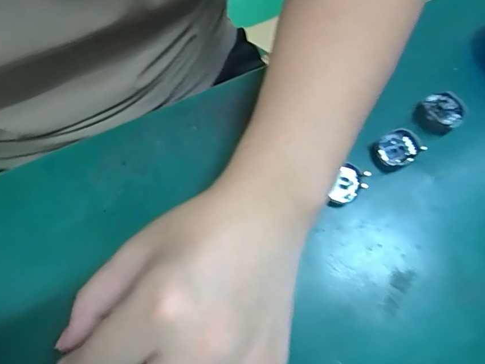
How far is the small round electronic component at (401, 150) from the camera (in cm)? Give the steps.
Endpoints: (381, 163), (414, 134)
Actual size ~ 3.1 cm
Size in the image = sqrt((414 - 381)**2 + (163 - 134)**2) = 44 px
Focal length ~ 410 px
Depth = focal length * actual size / size in the image = 410 * 3.1 / 44 = 28.9 cm
